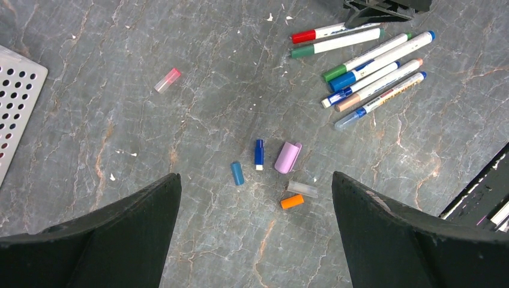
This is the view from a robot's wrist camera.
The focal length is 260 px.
I want to know the distance between the gripper fingertips and the translucent pink cap near 161,86. I need it in inches. Just the number. 10.2
Compute the distance along the gripper's forward axis from the finger tips to the blue pen cap near 236,165. I need it in inches. Just the number. 4.8
What forward advance puts the fingertips level with the orange cap near 296,200? I need it in inches. Just the number. 3.3
9 in forward along the gripper axis — would that still leave it short of the lilac plastic cap near 290,151? No
How far do the fingertips need to slide left or right to match up with the lilac plastic cap near 290,151? I need it in inches. right by 1.8
Is the blue pen cap near 236,165 to the gripper's left or to its right? left
How much left-right adjustment before the fingers are lined up with the orange cap near 296,200? I need it in inches. right by 2.1
